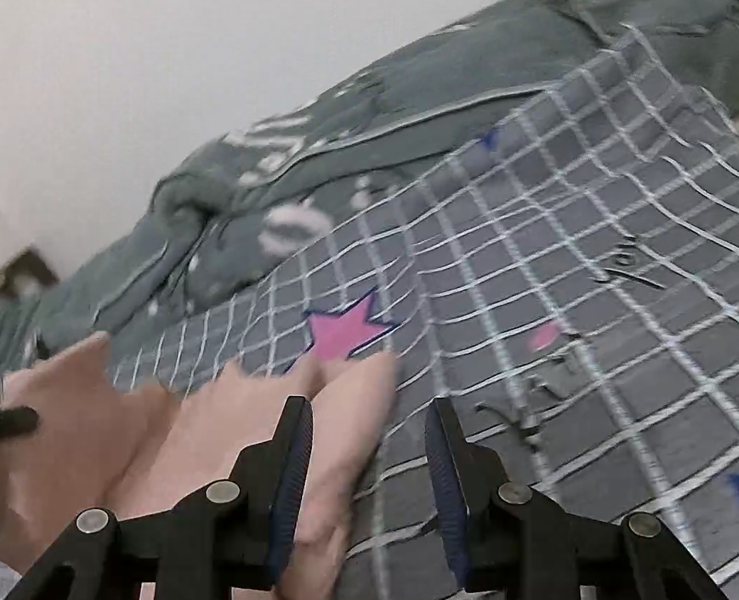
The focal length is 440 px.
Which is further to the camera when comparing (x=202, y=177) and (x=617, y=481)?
(x=202, y=177)

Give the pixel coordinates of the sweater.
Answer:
(246, 441)

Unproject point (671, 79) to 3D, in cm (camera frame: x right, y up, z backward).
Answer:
(30.3, 22.1, -32.1)

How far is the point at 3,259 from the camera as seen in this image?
1.005m

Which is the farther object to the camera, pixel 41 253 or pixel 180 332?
pixel 41 253

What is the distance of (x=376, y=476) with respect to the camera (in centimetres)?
22.0

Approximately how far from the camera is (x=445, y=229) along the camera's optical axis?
43.0cm

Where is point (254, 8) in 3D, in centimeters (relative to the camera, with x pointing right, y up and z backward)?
(-23.6, 59.8, -73.3)

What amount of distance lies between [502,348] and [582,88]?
29.4 cm

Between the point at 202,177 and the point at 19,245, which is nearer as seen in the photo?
the point at 202,177

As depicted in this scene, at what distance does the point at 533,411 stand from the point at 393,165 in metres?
0.368

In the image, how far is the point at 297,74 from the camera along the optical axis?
31.72 inches

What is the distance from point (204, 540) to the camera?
6.2 centimetres

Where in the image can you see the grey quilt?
(360, 135)

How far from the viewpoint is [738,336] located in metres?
0.154

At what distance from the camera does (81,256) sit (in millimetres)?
1118

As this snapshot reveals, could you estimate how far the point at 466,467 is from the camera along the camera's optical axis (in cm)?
8.6

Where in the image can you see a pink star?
(342, 329)

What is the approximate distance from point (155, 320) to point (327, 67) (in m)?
0.581

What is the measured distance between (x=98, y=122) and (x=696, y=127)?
3.892 ft
